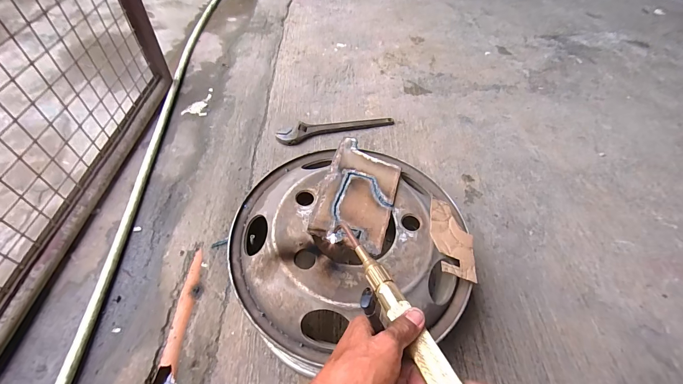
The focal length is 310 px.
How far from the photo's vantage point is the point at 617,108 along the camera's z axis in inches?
47.67

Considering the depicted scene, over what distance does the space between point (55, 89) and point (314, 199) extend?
61.7cm

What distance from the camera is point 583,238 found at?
0.820m

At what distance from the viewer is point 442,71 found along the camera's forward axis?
4.245ft

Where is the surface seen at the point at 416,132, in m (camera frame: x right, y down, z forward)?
(0.250, -0.197, 1.038)

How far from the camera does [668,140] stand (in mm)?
1106

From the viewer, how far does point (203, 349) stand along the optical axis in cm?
59.6

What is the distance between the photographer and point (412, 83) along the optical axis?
1.228 meters

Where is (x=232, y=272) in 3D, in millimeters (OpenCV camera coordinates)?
(-183, 135, 525)

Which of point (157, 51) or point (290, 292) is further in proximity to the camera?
point (157, 51)

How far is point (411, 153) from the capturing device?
3.206 ft

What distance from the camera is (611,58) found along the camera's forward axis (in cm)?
148.2

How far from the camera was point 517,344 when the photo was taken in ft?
2.113

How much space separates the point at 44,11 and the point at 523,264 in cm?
118.7

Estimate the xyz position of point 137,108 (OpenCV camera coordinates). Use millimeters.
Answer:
(-619, -253, 946)

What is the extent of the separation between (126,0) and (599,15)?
2327 millimetres

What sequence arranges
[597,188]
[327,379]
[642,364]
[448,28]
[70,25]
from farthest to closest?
[448,28]
[597,188]
[70,25]
[642,364]
[327,379]

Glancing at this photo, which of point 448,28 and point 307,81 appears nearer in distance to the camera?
point 307,81

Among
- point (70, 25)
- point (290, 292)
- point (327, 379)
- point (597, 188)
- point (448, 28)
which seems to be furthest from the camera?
point (448, 28)

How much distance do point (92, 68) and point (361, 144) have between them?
28.71 inches

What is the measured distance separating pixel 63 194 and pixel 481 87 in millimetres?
1356

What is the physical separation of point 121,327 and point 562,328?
90.4 centimetres

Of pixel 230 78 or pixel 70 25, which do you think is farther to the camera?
pixel 230 78
